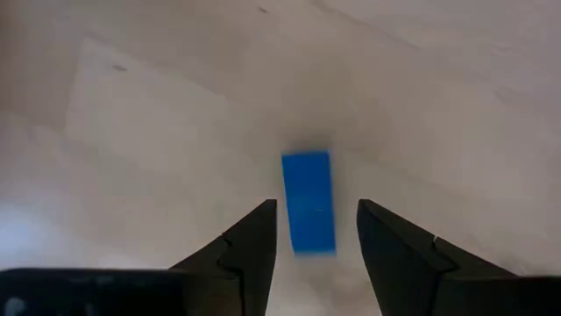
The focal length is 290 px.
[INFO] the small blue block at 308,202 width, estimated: 2.0 cm
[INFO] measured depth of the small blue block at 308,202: 12.0 cm
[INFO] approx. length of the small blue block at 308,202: 4.5 cm
